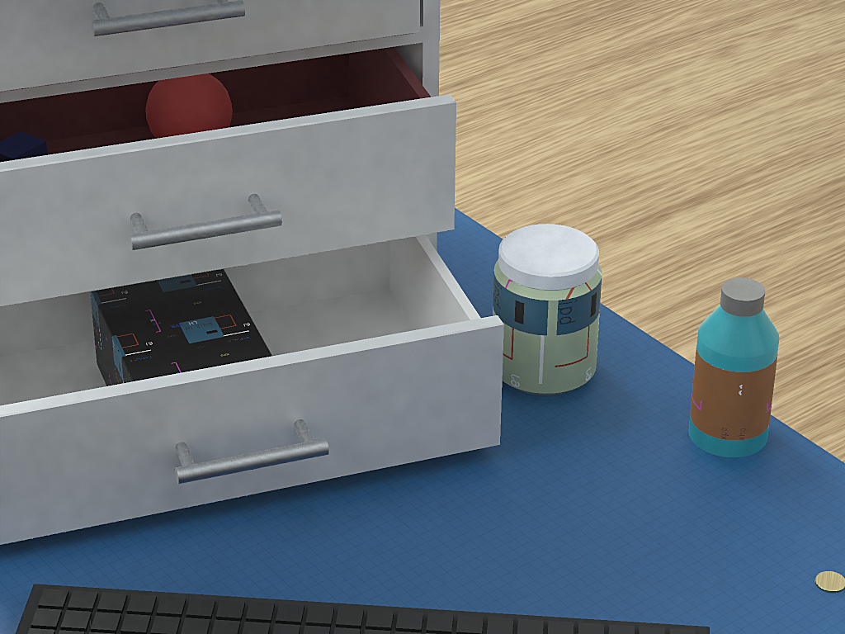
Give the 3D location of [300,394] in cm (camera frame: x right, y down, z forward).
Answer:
(-8.1, 5.1, 142.0)

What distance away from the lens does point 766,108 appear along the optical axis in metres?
3.797

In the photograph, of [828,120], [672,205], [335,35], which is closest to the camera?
[335,35]

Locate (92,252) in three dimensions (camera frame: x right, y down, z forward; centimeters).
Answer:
(-22.2, -4.3, 142.9)

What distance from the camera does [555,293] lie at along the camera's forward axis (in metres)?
1.525

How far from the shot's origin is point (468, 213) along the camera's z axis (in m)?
3.479

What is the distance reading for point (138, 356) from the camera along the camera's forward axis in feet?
4.818

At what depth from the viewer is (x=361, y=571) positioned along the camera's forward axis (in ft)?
4.614

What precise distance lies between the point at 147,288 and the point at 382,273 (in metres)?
0.207

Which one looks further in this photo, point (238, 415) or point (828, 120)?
point (828, 120)

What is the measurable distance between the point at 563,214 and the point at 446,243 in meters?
1.738

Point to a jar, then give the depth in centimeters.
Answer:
[548, 308], 152.8 centimeters

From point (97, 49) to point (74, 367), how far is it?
0.260m

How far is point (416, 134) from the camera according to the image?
146.4 cm

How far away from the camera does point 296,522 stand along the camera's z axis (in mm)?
1449

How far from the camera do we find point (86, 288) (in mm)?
1442

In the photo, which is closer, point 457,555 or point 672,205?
point 457,555

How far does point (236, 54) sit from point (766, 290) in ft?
6.350
